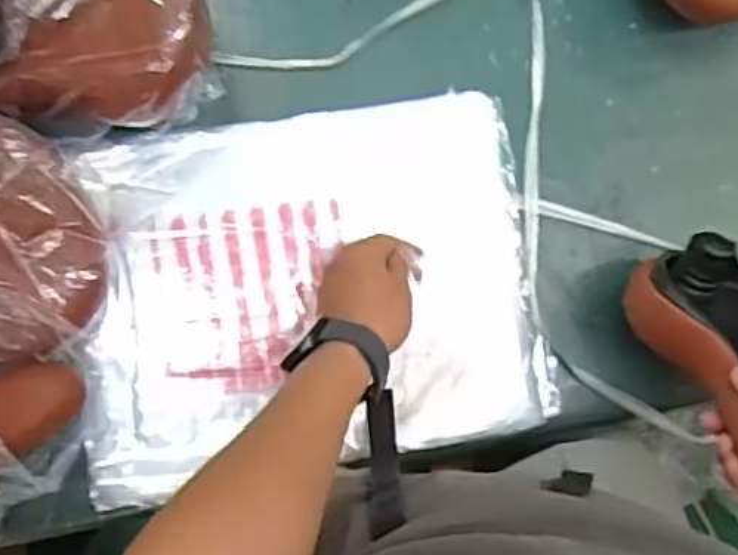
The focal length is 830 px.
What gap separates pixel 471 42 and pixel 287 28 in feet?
0.567

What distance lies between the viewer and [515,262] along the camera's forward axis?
0.764m

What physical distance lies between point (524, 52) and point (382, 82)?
13.7 centimetres

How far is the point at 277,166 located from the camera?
0.739 meters

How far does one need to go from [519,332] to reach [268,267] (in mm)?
235

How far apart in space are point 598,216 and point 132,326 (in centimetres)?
43.3

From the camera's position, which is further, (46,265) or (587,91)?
(587,91)

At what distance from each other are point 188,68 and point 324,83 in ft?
0.527

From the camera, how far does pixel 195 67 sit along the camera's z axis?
2.098 ft

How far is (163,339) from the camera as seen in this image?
720 millimetres

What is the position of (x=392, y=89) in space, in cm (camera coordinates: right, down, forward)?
(2.2, -17.5, 77.4)

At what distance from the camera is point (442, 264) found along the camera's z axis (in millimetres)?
762

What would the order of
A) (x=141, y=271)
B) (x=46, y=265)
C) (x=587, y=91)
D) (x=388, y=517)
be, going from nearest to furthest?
1. (x=388, y=517)
2. (x=46, y=265)
3. (x=141, y=271)
4. (x=587, y=91)

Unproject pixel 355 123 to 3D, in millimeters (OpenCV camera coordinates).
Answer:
(-12, -138, 747)

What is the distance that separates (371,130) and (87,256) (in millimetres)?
271

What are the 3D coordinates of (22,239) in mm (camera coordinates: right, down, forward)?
(-252, -28, 608)

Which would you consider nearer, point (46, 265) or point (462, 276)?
point (46, 265)

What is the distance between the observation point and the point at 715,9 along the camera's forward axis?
73.7cm

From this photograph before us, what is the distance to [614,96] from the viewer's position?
2.600 ft

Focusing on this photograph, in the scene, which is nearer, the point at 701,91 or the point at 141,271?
the point at 141,271

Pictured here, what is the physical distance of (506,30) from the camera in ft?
2.566

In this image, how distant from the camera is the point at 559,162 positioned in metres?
0.778

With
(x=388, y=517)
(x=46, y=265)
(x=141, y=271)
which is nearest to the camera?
(x=388, y=517)
